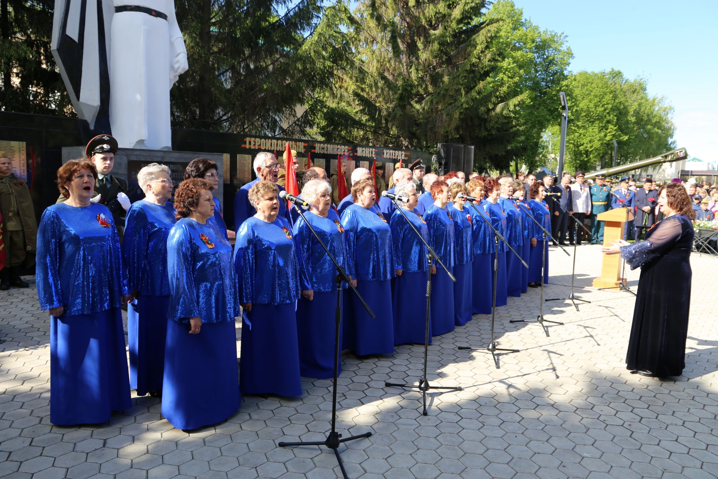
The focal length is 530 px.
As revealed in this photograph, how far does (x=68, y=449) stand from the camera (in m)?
3.79

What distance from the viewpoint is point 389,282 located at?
19.6 feet

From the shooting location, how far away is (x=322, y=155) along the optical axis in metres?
14.0

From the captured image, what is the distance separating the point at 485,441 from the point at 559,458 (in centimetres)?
54

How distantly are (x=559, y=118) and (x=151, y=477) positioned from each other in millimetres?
41423

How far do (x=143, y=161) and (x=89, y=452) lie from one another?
6066 millimetres

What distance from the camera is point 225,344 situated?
13.7 feet

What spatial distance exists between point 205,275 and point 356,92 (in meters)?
19.6

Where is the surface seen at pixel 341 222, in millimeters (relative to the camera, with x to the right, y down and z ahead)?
(-185, -189, 5781)

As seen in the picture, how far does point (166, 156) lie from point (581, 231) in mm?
13300

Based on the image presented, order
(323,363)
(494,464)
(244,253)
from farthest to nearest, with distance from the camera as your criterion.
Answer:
(323,363) → (244,253) → (494,464)

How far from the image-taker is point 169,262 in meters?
3.91

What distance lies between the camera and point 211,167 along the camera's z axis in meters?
5.29

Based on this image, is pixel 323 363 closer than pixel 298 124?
Yes

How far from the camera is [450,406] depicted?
4.73 meters

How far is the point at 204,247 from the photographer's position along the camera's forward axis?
13.0 feet

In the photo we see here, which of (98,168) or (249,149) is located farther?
(249,149)

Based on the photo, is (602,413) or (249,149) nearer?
(602,413)

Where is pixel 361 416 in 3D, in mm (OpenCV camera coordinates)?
(17, 1489, 4469)

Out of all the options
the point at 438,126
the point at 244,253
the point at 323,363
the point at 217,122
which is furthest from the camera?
the point at 438,126

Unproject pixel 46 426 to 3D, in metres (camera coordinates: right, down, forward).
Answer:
(-2.44, 1.46, 4.15)

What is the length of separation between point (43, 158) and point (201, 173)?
18.4 ft

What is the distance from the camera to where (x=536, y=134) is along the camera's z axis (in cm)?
3600
